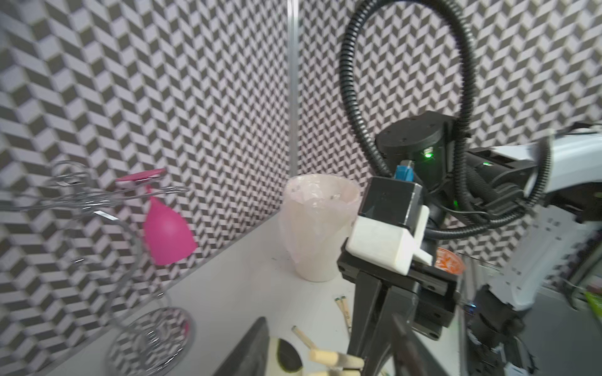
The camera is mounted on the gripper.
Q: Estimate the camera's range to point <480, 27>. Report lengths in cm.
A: 50 cm.
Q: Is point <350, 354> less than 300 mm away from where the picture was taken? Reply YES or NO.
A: YES.
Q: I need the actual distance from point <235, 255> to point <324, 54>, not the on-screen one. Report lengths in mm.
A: 681 mm.
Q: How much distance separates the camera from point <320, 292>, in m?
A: 0.58 m.
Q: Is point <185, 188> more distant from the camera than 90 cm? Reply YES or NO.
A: NO.
